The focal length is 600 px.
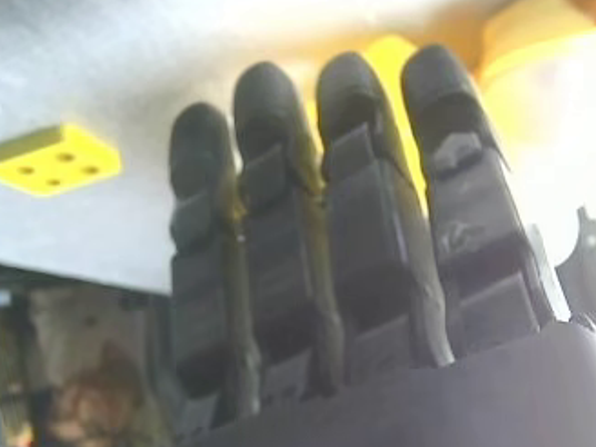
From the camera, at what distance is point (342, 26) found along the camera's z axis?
8.41 inches

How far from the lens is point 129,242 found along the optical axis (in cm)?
36.7

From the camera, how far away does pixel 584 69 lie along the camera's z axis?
8.48 inches

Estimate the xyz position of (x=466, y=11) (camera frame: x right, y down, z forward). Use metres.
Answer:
(0.059, -0.074, 0.227)

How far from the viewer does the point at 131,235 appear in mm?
356

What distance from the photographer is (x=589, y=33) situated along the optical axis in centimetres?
21.3

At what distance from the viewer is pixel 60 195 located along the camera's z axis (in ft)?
0.904

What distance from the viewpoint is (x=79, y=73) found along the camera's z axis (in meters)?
0.197

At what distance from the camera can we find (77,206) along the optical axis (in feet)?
0.958

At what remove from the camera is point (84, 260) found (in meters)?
0.374
